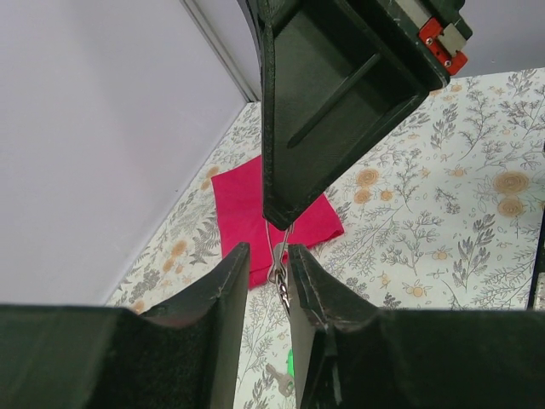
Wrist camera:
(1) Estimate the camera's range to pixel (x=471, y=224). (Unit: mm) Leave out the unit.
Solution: 428
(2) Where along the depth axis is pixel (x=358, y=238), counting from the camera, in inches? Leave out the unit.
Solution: 19.7
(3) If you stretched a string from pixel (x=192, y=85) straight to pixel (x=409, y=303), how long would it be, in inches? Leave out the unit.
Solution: 28.4
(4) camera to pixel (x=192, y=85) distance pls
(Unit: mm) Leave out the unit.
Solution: 844
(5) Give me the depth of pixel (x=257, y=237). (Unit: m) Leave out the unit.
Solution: 0.572
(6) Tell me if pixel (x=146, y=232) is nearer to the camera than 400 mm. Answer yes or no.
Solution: No.
